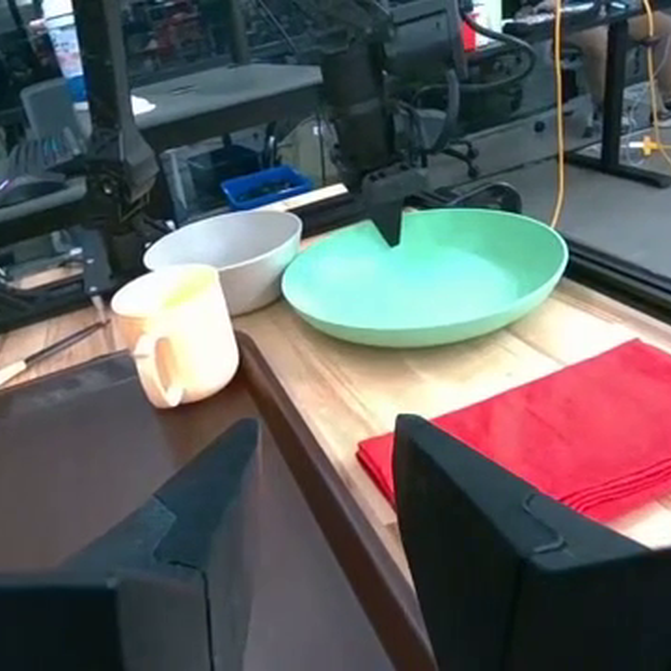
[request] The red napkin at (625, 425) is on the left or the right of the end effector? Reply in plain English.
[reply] Looks like right.
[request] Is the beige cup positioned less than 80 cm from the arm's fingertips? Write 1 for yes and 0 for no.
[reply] 1
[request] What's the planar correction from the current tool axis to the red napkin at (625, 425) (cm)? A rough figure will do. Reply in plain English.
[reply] You'd move 20 cm right and 12 cm down.
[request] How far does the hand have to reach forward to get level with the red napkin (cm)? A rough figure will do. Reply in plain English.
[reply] Estimated 22 cm.
